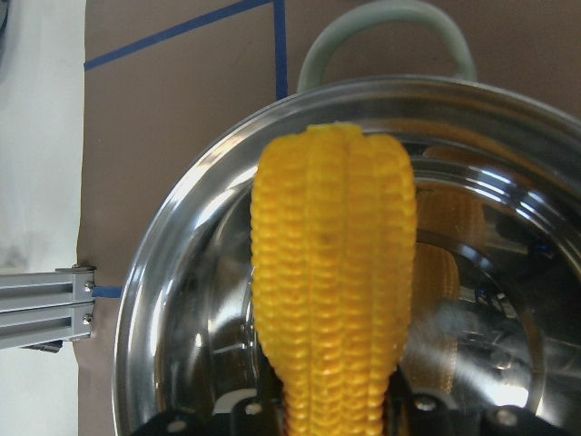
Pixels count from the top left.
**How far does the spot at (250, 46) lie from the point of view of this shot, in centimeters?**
34.7

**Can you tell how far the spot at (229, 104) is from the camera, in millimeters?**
351

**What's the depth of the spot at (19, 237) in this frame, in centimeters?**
55.1

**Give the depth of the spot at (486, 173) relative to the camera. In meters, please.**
0.162

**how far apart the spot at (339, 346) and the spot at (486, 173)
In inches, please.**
3.7

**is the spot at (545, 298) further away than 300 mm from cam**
No.

